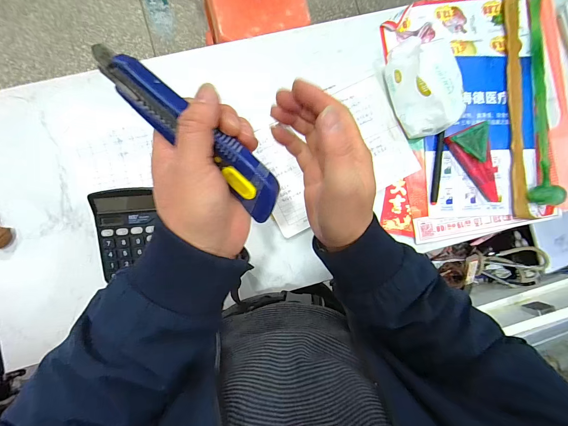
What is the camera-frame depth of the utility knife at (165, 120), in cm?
22.3
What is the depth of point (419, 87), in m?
0.437
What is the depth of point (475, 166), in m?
0.478
